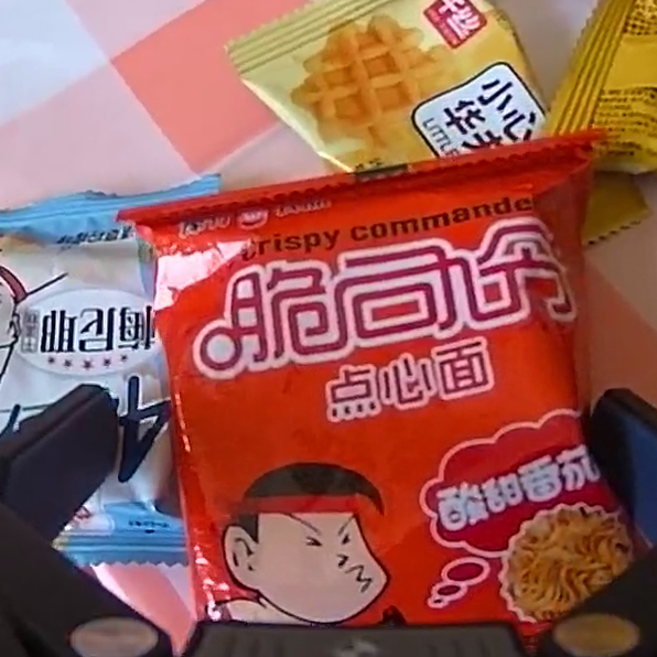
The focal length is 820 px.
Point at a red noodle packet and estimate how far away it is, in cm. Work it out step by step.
Pixel: (383, 380)
Opposite edges: (174, 442), (582, 379)
Size in pixels = sqrt((582 - 174)^2 + (442 - 379)^2) = 413 px
Actual size: about 6.8 cm
Depth = focal length * actual size / size in pixels = 820 * 6.8 / 413 = 13.5 cm
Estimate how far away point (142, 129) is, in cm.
21.0
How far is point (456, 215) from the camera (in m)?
0.142
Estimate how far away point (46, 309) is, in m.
0.166
